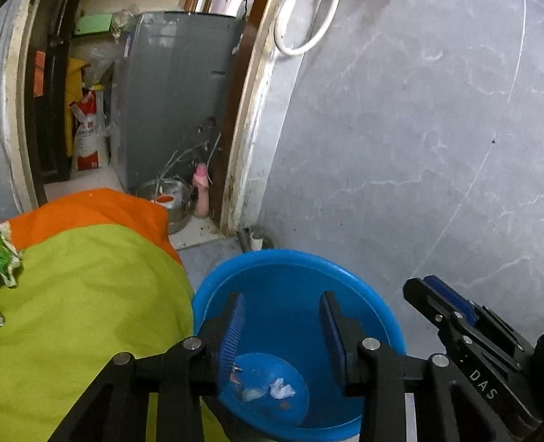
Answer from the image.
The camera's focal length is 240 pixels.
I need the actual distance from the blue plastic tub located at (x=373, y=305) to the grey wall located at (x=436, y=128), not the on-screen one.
roughly 0.402 m
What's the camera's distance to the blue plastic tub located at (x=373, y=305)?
roughly 0.315 m
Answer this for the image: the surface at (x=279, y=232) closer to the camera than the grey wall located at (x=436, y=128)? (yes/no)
no
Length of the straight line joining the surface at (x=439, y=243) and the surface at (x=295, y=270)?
roughly 0.359 m
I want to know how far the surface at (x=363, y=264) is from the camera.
roughly 0.642 m
